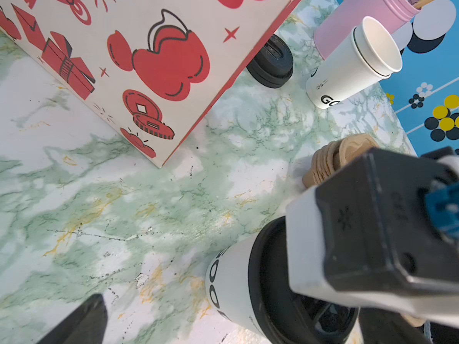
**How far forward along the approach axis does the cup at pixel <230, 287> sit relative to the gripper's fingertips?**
3.0 in.

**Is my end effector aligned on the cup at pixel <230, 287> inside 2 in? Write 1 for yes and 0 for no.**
0

